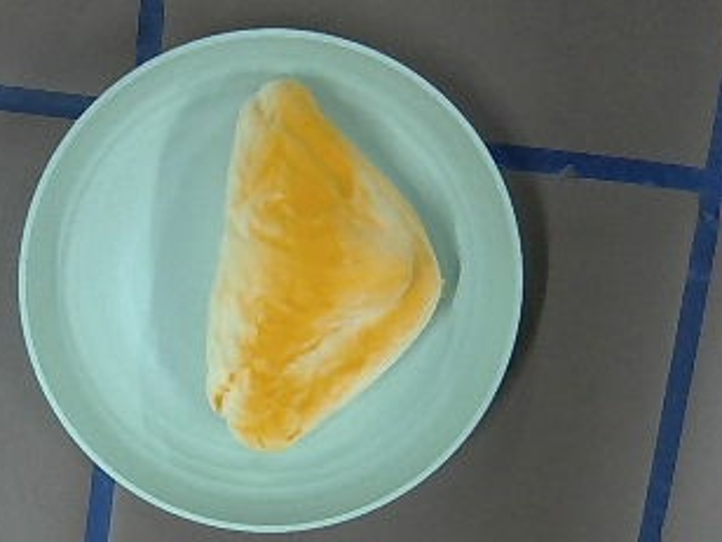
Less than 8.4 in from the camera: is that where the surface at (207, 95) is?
no

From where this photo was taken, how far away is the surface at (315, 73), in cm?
It's roughly 43.5 cm from the lens.

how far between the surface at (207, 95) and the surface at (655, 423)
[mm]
Best guess: 235 mm.

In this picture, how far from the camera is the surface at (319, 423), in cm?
43.5 cm or so.

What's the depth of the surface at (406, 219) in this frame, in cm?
I'd estimate 43.0 cm.

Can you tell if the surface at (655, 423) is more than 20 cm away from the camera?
yes

